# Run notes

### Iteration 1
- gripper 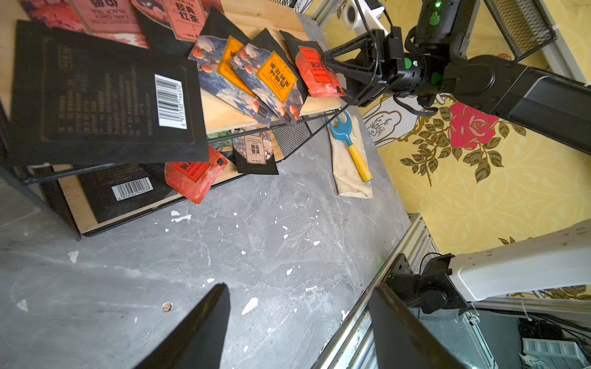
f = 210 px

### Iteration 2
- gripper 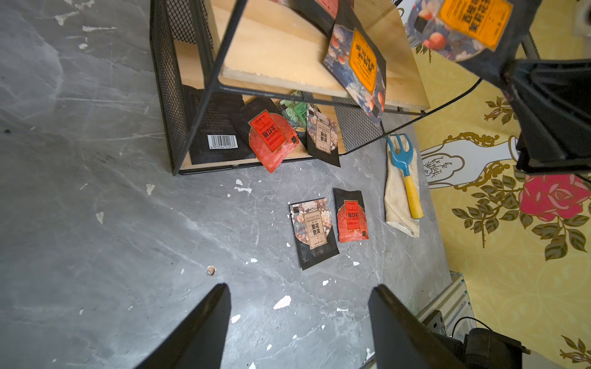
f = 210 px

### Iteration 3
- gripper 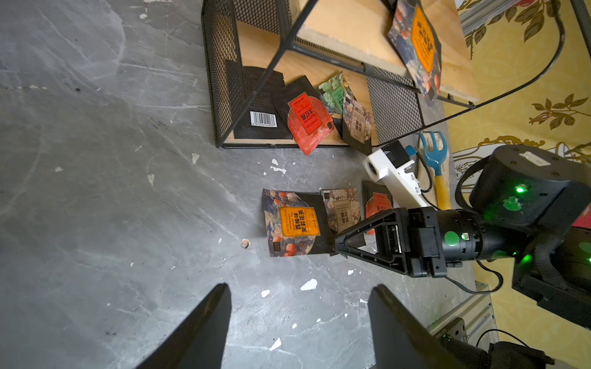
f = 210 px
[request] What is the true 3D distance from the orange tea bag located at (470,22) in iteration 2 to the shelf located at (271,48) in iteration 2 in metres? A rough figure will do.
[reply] 0.13
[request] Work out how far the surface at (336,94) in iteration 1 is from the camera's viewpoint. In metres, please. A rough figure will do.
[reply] 0.26
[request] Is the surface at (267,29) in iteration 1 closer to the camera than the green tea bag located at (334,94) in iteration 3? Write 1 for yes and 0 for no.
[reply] 1
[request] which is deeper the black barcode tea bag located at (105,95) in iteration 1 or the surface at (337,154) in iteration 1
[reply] surface at (337,154) in iteration 1
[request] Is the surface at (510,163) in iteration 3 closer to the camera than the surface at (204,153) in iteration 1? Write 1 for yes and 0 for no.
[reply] 0
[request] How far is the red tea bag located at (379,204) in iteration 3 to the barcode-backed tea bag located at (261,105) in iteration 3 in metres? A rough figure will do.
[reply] 0.26
